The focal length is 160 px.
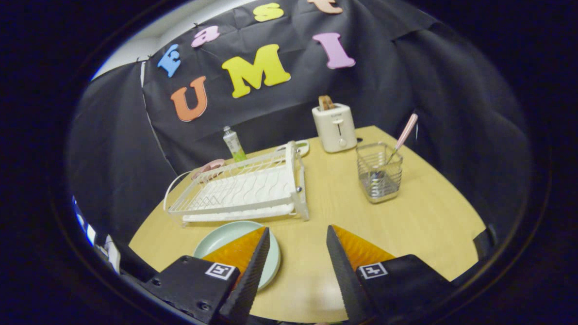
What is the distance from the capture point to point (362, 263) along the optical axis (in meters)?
0.069

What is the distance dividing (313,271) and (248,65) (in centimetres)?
97.8

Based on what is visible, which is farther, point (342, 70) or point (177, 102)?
point (177, 102)

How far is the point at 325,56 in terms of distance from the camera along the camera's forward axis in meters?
0.631

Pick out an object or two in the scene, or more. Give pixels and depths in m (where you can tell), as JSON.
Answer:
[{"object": "wooden table", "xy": [422, 222], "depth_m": 0.164}, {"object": "white toaster", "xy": [335, 126], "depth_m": 0.482}, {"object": "small tube", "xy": [234, 143], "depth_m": 0.625}, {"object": "pale green plate", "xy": [223, 236], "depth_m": 0.270}, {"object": "wire basket", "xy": [379, 172]}, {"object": "white dish rack", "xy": [242, 188], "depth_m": 0.478}]

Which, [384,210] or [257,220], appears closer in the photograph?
[384,210]

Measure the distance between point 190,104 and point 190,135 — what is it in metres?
0.235

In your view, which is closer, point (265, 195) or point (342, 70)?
point (265, 195)

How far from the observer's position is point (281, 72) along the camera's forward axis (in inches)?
27.48

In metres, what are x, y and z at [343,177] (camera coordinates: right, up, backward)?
(0.140, -0.045, -0.387)

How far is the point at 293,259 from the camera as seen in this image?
196 millimetres

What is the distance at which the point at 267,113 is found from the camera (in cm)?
80.5

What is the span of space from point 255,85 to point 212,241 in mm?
819

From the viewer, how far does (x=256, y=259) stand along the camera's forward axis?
8.6 centimetres

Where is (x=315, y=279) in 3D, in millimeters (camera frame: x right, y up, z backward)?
(32, -180, -149)

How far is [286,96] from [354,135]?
18.19 inches

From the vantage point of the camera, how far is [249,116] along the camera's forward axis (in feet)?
2.681

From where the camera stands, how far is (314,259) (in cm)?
18.7
